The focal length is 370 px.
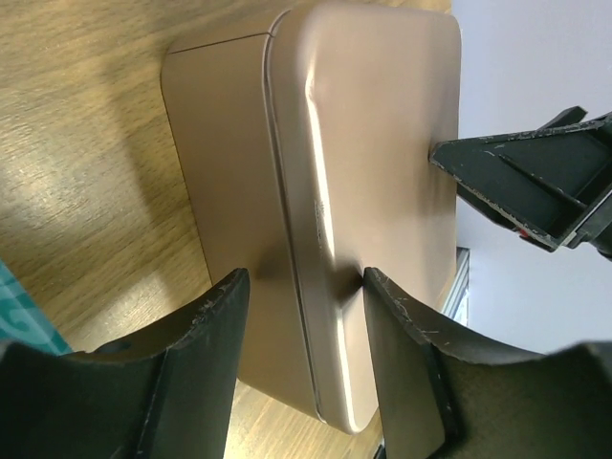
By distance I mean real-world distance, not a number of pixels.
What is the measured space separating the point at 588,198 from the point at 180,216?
20.2 cm

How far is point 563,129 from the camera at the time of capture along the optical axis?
19.4 centimetres

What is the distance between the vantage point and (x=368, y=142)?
15.0 cm

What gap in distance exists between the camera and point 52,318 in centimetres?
12.1

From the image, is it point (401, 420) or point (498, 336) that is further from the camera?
point (498, 336)

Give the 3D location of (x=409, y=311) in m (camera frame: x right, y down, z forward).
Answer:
(0.026, 0.021, 0.098)

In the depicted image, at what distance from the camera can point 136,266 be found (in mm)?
143

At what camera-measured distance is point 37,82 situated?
0.11m

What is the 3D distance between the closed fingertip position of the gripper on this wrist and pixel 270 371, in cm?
5.9

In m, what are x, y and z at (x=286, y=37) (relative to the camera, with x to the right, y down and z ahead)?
(-0.007, -0.059, 0.113)

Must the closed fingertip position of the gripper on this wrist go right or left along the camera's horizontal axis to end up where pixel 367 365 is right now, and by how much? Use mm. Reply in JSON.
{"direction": "right", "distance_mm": 29}

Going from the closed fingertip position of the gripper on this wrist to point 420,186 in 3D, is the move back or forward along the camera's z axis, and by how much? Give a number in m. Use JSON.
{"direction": "forward", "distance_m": 0.057}

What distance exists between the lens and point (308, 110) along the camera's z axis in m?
0.12

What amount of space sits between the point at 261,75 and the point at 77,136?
0.06 metres

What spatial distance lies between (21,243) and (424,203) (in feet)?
0.61

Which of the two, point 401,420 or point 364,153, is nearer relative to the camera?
point 401,420

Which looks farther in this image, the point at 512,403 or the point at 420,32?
the point at 420,32

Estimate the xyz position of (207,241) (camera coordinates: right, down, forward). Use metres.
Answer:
(-0.044, 0.004, 0.163)

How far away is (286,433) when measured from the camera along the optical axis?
0.25 m

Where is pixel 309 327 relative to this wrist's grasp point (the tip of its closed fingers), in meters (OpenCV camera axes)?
(0.002, 0.021, 0.002)

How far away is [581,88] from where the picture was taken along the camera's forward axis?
0.45 m

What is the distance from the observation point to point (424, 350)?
7.4 centimetres

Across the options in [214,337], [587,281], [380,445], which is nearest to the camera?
[214,337]

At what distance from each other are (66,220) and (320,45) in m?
0.10

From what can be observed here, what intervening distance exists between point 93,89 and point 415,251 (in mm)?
170

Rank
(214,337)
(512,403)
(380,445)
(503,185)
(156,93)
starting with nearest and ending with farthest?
(512,403), (214,337), (156,93), (503,185), (380,445)

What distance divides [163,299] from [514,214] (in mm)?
184
